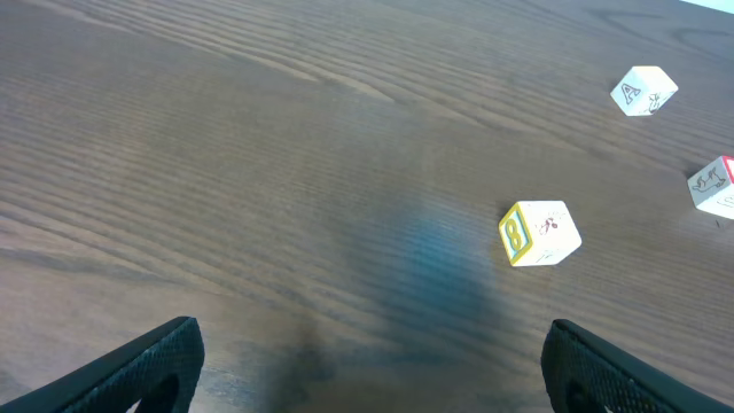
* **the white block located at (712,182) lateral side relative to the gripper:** right
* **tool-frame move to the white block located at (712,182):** 0.249 m to the right / 0.030 m down / 0.178 m forward
